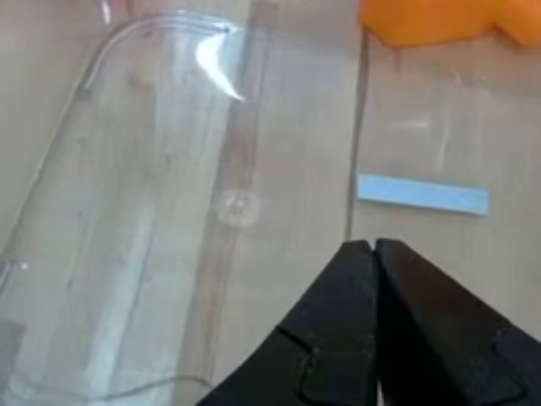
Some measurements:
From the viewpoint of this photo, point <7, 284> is 20.2cm away.
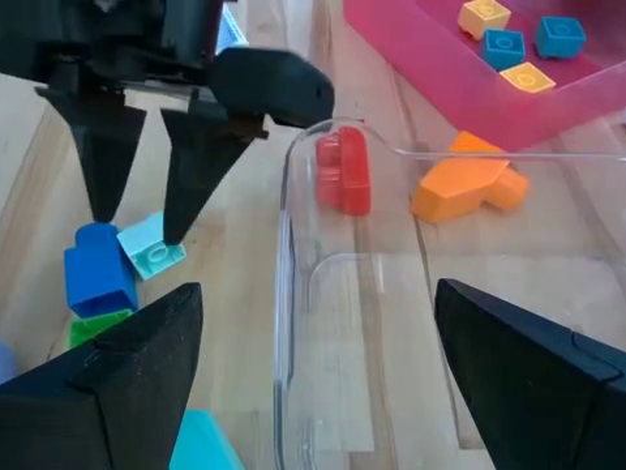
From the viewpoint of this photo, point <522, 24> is 43.6cm away.
